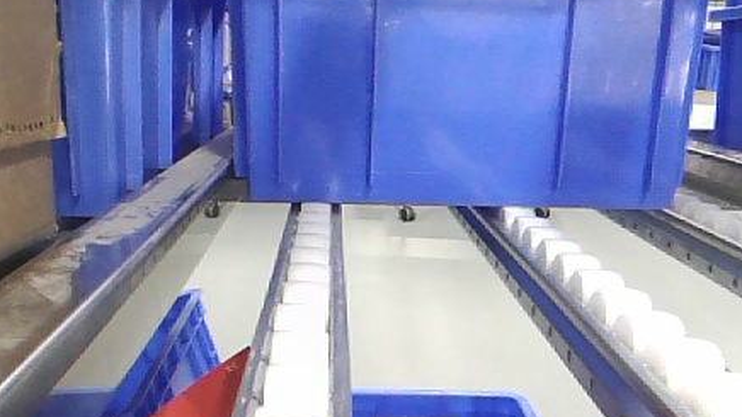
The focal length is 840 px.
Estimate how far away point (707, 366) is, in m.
0.314
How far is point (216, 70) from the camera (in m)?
0.884
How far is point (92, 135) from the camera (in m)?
0.499
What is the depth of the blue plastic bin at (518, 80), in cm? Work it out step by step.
Actual size ~ 32.4 cm
Edge pixels: (236, 74), (692, 84)
Apparent size = sqrt((692 - 236)**2 + (84 - 74)**2) = 456 px
Distance = focal length * actual size / apparent size = 840 * 32.4 / 456 = 59.7 cm
